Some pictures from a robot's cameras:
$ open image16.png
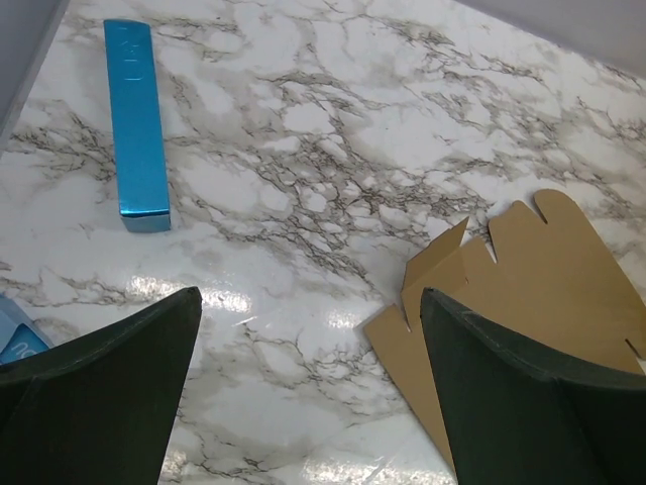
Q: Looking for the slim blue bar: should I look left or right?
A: left
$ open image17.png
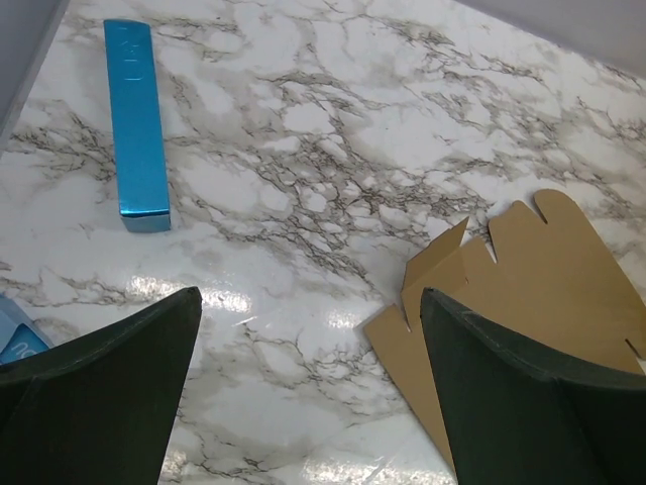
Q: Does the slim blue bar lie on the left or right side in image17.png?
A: left
